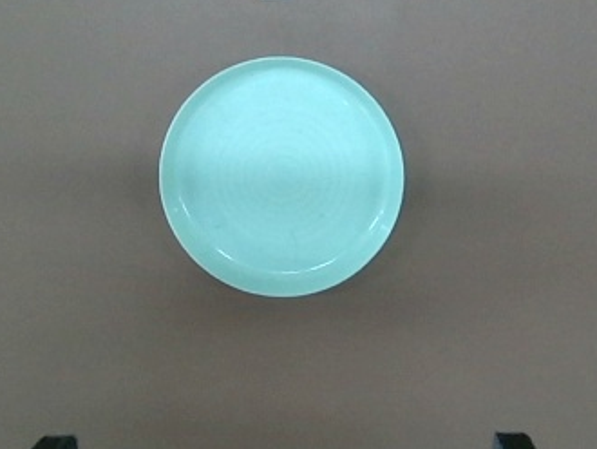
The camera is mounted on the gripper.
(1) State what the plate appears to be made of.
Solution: Glazed ceramic or glossy plastic
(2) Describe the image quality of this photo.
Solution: Slightly soft and grainy
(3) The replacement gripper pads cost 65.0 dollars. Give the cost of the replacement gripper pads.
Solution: 65.0 dollars
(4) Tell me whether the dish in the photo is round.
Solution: Yes, it's round.
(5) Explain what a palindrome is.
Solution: A palindrome is a word or phrase that reads the same forwards and backwards.
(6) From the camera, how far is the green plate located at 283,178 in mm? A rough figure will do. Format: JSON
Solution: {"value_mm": 543}
